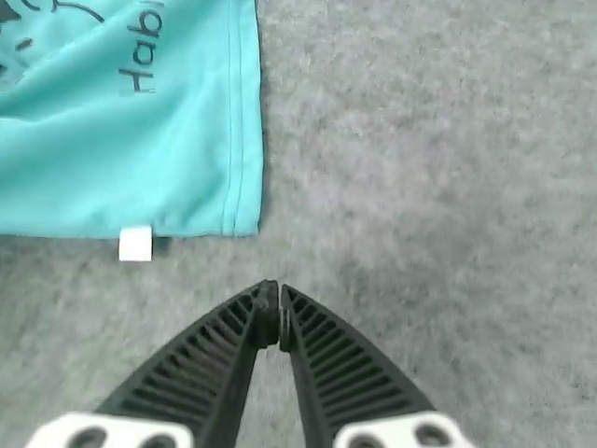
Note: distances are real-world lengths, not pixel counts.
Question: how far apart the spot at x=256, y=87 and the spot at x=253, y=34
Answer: I get 38 millimetres.

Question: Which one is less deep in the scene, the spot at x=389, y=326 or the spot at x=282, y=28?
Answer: the spot at x=389, y=326

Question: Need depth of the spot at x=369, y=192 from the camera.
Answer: About 233 millimetres.

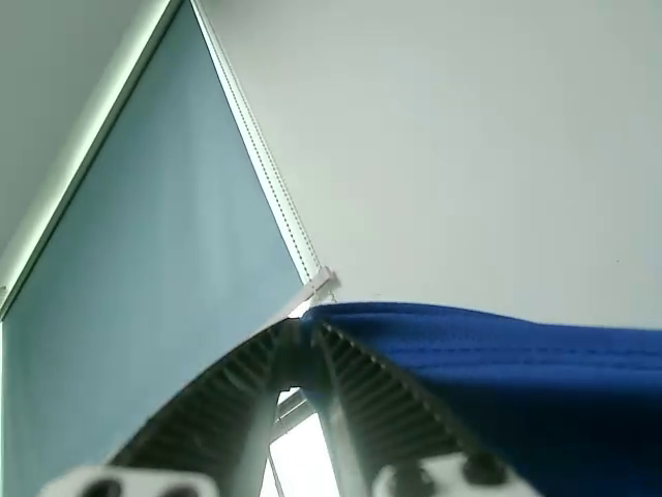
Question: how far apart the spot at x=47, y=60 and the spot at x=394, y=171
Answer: I get 1190 millimetres.

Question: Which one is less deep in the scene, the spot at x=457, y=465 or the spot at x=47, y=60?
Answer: the spot at x=457, y=465

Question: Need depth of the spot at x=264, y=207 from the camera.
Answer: About 1186 millimetres.

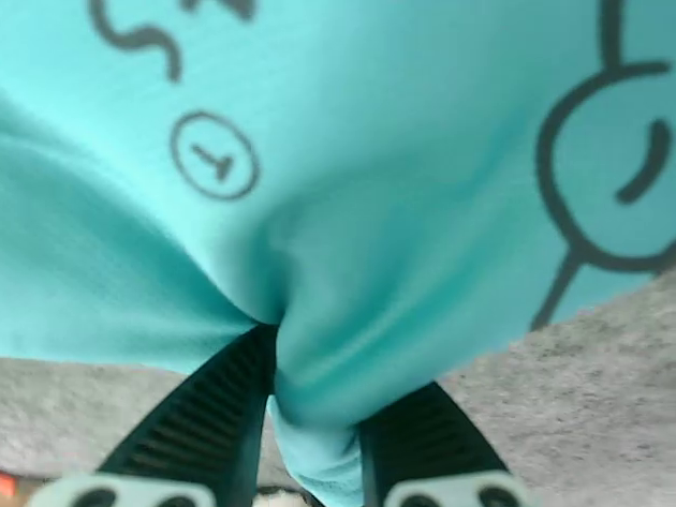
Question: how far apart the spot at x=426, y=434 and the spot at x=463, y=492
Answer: I get 15 millimetres.

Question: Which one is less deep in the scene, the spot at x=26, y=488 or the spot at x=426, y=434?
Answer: the spot at x=426, y=434

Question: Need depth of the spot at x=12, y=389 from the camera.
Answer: About 160 millimetres.

